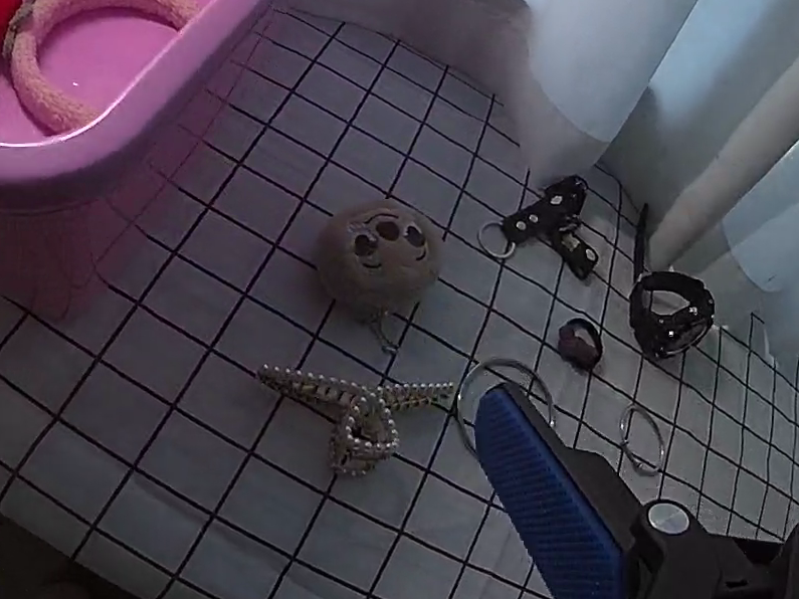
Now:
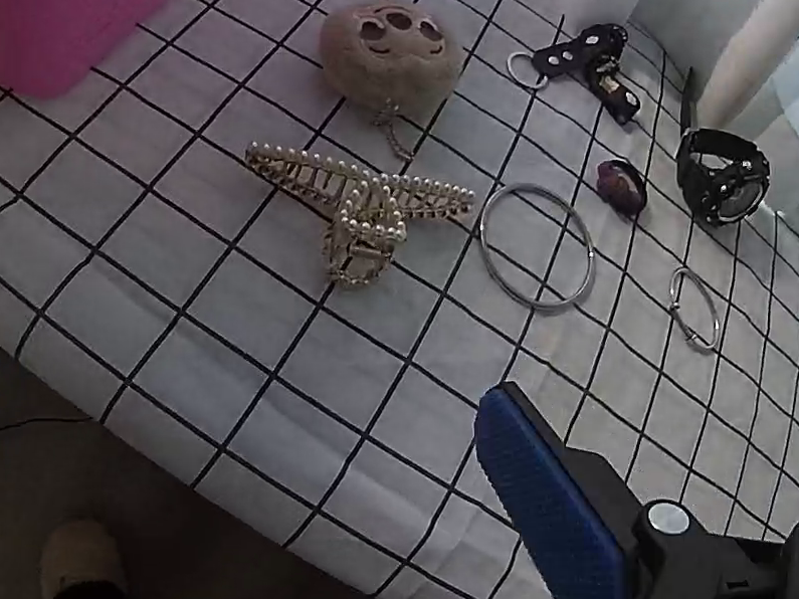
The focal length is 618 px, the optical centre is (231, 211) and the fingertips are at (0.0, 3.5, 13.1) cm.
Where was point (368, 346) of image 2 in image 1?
[367, 523]
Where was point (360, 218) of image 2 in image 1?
[362, 436]
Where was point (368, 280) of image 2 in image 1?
[365, 471]
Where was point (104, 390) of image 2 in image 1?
[155, 583]
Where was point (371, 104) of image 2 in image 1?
[362, 307]
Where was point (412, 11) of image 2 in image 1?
[399, 214]
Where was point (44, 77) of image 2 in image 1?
[63, 299]
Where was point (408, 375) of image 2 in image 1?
[401, 543]
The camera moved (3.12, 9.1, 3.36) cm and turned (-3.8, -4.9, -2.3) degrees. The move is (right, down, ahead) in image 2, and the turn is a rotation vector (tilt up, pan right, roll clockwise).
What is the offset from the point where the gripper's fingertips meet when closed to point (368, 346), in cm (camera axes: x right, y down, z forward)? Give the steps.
In image 1: (367, 523)
Lens distortion: too large to triangulate
Estimated depth ≈ 26.4 cm
Right of the camera ≈ 6.0 cm
Down from the camera ≈ 5.9 cm
Offset = (right, down, depth) - fingertips = (6.0, 5.9, 26.4) - (0.0, 3.5, 13.1) = (6.0, 2.4, 13.3) cm
Between the fingers? no
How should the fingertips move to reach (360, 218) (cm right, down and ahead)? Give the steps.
In image 1: (362, 436)
Lens distortion: too large to triangulate
Estimated depth ≈ 27.1 cm
Right of the camera = (x - centre x) × depth / focal length = (360 - 231) × 27.1 / 618 = 5.7 cm
Down from the camera = (y - centre y) × depth / focal length = (218 - 211) × 27.1 / 618 = 0.3 cm
Offset = (right, down, depth) - fingertips = (5.7, 0.3, 27.1) - (0.0, 3.5, 13.1) = (5.7, -3.2, 14.0) cm
Between the fingers? no
